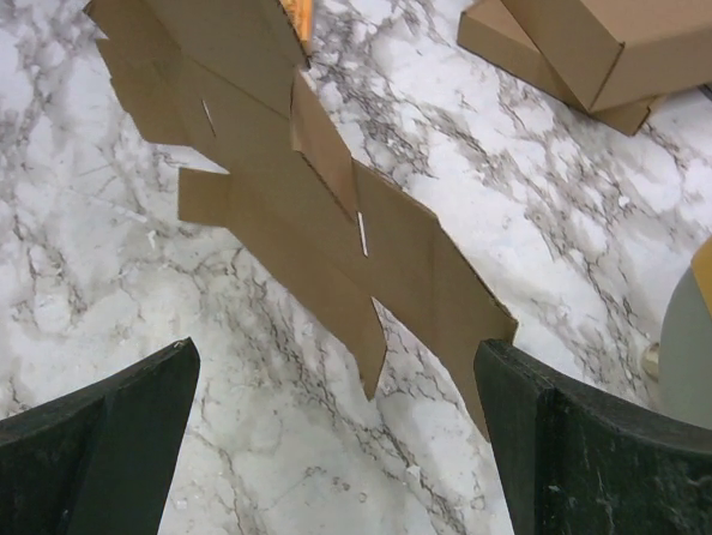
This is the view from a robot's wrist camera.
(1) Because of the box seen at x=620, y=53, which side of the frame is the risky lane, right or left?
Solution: right
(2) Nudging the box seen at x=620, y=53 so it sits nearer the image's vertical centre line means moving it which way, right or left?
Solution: left
